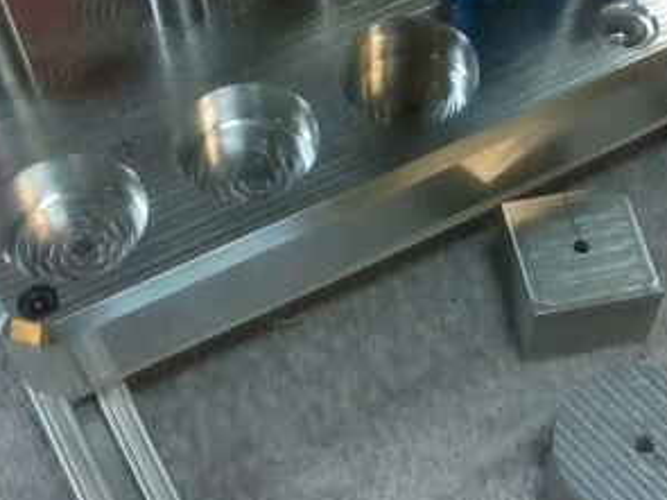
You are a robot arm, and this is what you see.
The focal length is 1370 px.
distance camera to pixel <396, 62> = 0.403 m
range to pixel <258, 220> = 0.372 m
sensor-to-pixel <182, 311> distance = 0.376 m
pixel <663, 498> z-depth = 0.353 m
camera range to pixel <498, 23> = 0.405 m
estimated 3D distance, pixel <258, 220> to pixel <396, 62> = 0.068 m
